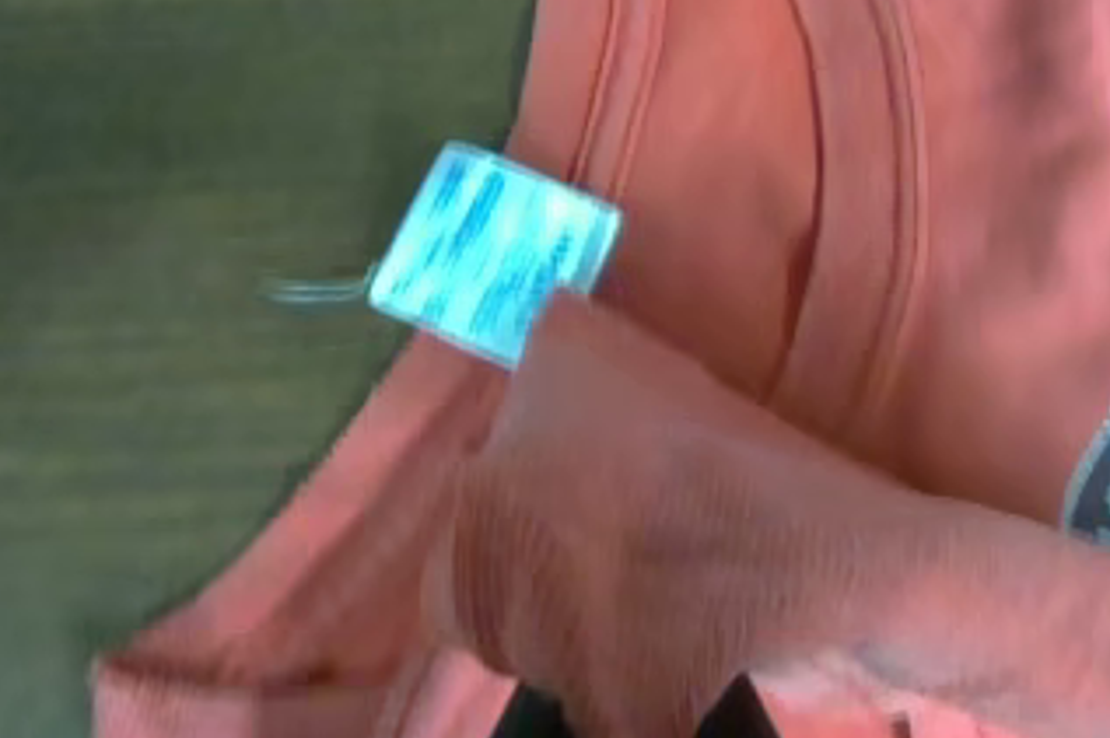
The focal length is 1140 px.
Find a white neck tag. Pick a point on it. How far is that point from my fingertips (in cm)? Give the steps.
Where the fingertips would meet: at (637, 656), depth ≈ 9.5 cm
White neck tag: at (498, 236), depth ≈ 19.9 cm
Ahead = object depth − fingertip depth = 19.9 − 9.5 = 10.4 cm
Right of the fingertips ≈ -2.5 cm
Down from the fingertips ≈ -3.7 cm
Straight-line distance = √(ahead² + right² + down²) = √(10.4² + (-2.5)² + (-3.7)²) = 11.3 cm
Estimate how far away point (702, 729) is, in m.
0.070
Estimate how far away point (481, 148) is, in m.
0.215
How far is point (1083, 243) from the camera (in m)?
0.206
